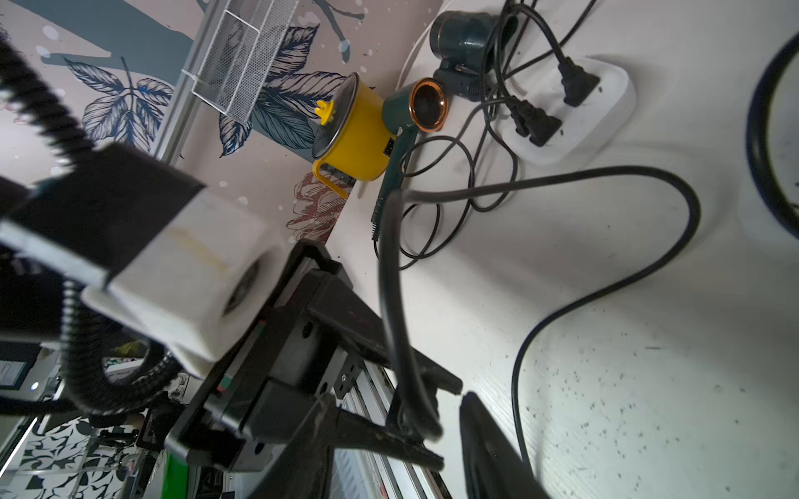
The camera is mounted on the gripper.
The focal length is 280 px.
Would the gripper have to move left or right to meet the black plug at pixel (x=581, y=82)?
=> Right.
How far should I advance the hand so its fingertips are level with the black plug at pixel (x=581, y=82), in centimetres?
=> 21.7 cm.
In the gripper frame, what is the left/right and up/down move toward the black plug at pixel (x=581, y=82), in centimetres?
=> Right: 15.8 cm and up: 9.8 cm.
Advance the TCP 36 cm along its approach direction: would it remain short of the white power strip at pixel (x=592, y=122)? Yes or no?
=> No.
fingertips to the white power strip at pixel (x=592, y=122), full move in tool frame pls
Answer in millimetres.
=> Right: 167 mm, up: 69 mm and forward: 201 mm.
